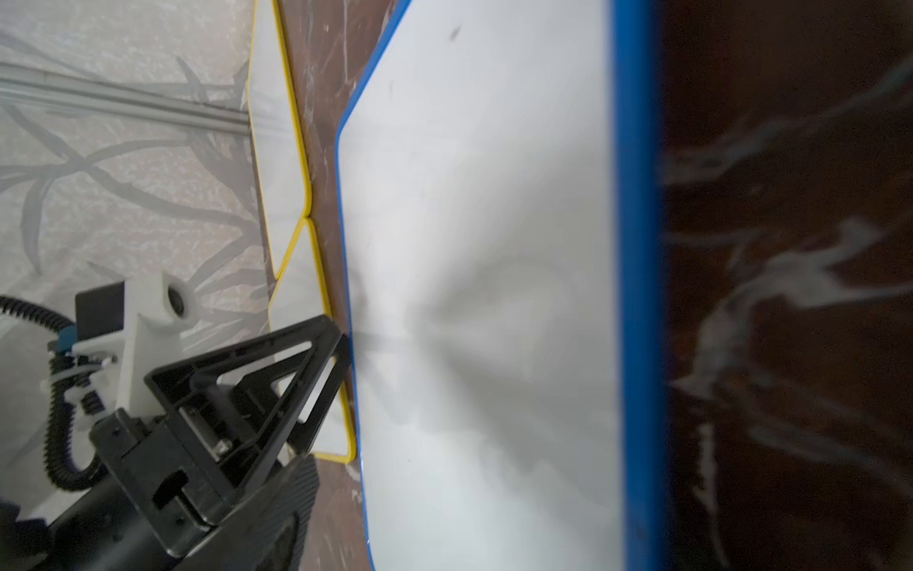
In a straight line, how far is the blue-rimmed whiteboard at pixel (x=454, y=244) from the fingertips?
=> ~7.6 centimeters
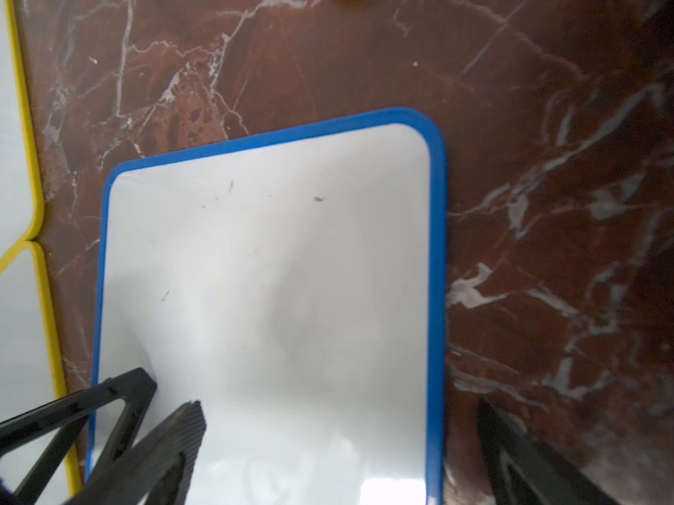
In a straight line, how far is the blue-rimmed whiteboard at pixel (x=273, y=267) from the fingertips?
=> ~6.7 centimeters
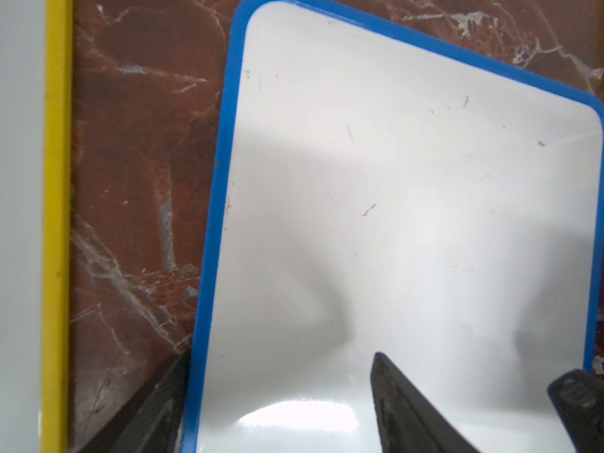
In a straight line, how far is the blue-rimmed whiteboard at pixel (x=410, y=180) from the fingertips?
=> ~9.1 centimeters
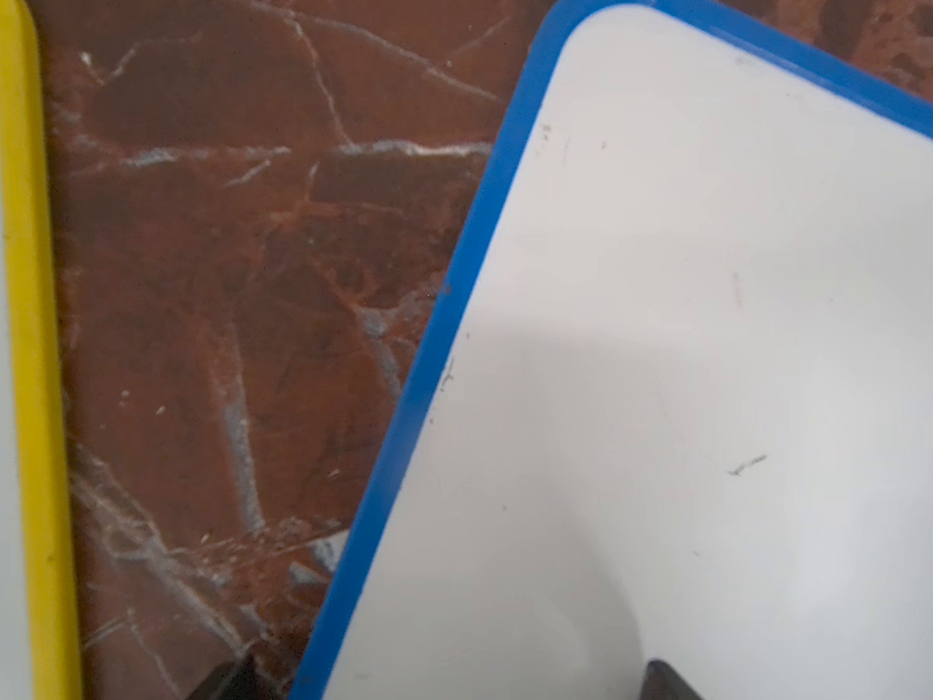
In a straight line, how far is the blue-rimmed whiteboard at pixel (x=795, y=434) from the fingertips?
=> ~8.1 centimeters
